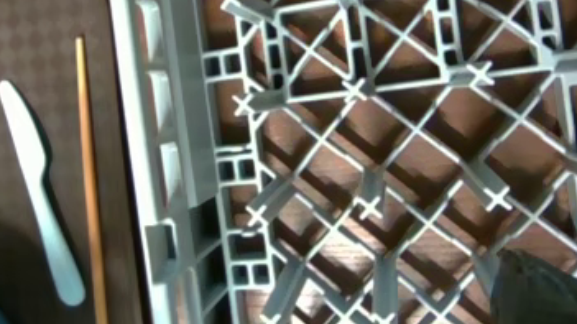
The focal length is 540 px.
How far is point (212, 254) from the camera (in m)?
0.34
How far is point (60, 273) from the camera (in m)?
0.39
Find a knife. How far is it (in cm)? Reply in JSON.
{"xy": [32, 153], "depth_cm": 39.1}
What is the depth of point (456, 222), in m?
0.31
